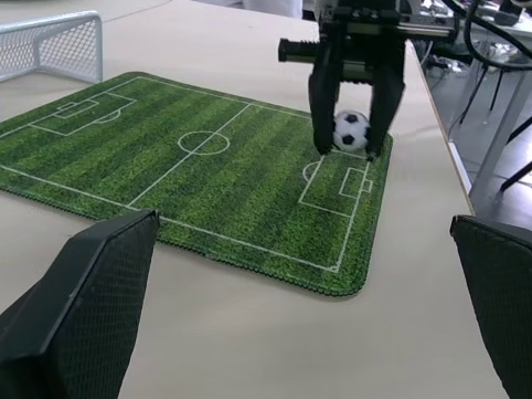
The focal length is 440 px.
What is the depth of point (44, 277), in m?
0.067
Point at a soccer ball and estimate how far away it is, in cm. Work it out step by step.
Location: (352, 127)
Edge pixels: (351, 111), (351, 151)
Size in the image = 151 − 111 = 40 px
Physical size ≈ 2.4 cm
Depth = focal length × physical size ÷ size in the image = 440 × 2.4 ÷ 40 = 26.4 cm
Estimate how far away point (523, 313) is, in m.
0.073
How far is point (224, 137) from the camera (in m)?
0.320
